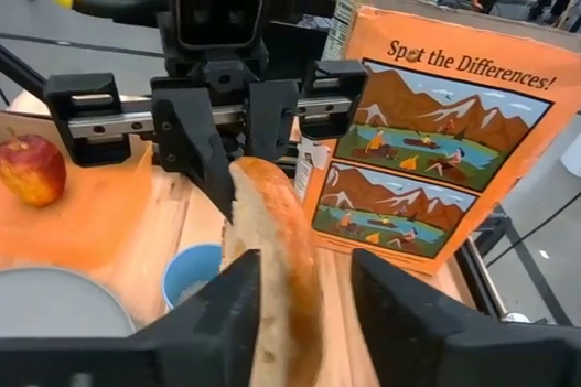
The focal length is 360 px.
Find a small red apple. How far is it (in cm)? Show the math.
Pixel: (28, 164)
Edges: (10, 190), (54, 145)
Size in pixels = sqrt((54 - 10)**2 + (190 - 145)**2) = 63 px
Real size ~ 7.3 cm
Distance from the camera = focal length * real size / size in pixels = 360 * 7.3 / 63 = 41.7 cm
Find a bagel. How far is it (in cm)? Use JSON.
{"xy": [270, 227], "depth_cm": 11.6}
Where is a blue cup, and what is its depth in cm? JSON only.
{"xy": [194, 266], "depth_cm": 35.2}
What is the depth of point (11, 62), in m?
0.440
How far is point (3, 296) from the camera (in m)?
0.370
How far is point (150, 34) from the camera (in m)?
2.719
